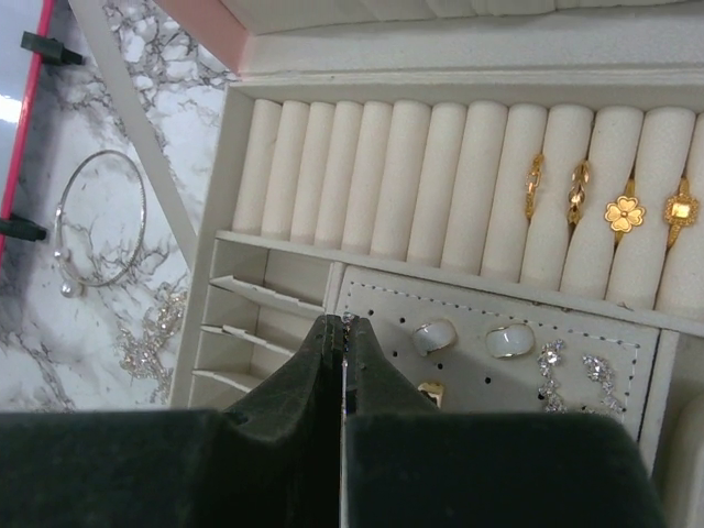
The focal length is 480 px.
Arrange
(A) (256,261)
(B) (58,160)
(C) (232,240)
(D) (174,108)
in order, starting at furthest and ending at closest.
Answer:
(B) (58,160), (D) (174,108), (A) (256,261), (C) (232,240)

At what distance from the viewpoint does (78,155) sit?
1.317ft

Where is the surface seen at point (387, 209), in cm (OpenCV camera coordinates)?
(1.3, -2.0, 17.6)

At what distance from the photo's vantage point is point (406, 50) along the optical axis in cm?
16.5

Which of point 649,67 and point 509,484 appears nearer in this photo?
point 509,484

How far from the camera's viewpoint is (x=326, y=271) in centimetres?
21.7

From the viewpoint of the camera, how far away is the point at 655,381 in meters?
0.124

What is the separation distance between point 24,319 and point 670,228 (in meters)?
0.483

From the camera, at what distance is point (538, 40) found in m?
0.142

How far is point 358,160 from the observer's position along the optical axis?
0.185 meters

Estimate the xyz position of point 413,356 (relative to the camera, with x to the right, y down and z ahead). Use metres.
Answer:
(0.021, 0.031, 0.161)

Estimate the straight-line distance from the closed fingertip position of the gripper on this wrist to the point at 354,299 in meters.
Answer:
0.025

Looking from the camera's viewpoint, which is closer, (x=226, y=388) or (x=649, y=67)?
(x=649, y=67)

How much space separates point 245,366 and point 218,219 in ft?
0.239

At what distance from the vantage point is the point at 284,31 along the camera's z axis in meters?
0.193

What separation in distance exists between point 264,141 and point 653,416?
6.73 inches

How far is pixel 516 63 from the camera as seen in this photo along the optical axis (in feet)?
0.475

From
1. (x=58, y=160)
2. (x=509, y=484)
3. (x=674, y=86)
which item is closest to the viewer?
(x=509, y=484)

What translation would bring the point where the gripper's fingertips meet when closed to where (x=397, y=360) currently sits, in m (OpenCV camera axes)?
(0.017, 0.013, 0.014)

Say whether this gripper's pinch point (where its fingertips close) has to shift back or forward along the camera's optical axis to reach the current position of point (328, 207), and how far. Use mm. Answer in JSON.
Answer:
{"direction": "forward", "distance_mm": 41}

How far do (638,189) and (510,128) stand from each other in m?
0.044

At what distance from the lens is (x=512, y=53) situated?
14.6 centimetres

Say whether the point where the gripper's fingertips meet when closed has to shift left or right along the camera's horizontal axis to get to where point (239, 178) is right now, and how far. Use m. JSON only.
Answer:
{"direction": "left", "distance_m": 0.048}

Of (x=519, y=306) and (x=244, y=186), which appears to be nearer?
(x=519, y=306)

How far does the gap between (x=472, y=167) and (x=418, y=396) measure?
10.0 centimetres

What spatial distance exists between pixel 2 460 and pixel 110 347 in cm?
36.9

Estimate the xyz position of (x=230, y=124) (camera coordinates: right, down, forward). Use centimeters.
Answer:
(-5.1, -5.8, 20.2)
